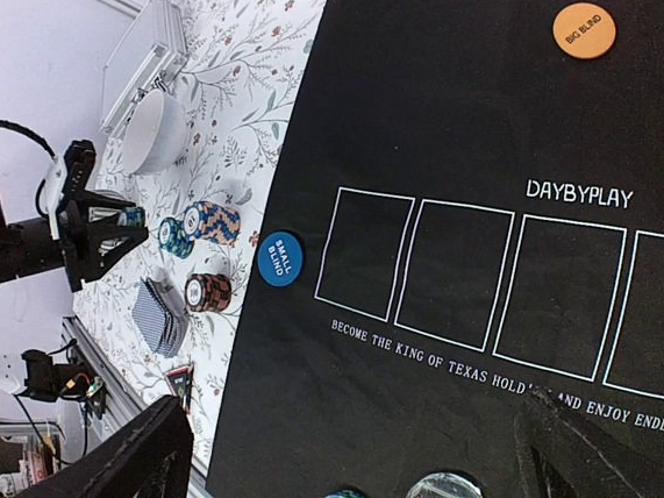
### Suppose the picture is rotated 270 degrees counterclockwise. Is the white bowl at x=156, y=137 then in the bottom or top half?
top

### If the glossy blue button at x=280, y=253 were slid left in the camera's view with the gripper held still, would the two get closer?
no

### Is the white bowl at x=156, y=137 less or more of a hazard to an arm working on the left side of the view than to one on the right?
more

